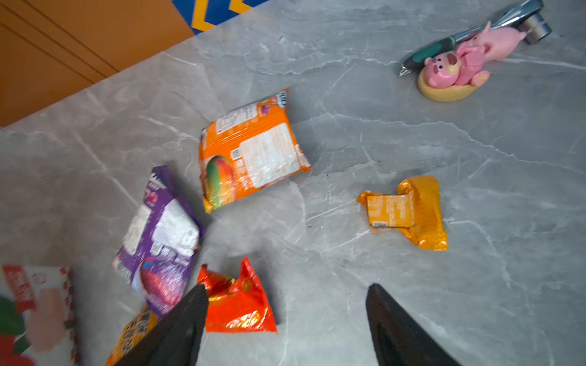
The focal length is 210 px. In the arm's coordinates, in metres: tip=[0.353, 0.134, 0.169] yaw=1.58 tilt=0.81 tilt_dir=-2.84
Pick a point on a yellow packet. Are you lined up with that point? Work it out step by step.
Yellow packet: pixel (406, 212)
Spot straight below the gripper: (323, 264)
Gap right in the image ≈ 0.090 m
Gap up in the image ≈ 0.049 m
Image right, in the arm's axes = (cos(yaw), sin(yaw)) = (cos(1.58), sin(1.58)) = (-0.009, 1.000)
Image up, in the arm's axes = (-sin(yaw), cos(yaw)) = (-1.000, -0.009)
Move = gap right × image right + gap up × image up = 0.090 × (-0.009, 1.000) + 0.049 × (-1.000, -0.009) = (-0.050, 0.090) m
Goal = tip + move = (0.353, 0.134) + (-0.050, 0.090) = (0.303, 0.224) m
Distance to move = √((-0.050)² + 0.090²) = 0.103 m
Lined up (within 0.02 m)? 0.103 ≥ 0.02, so no
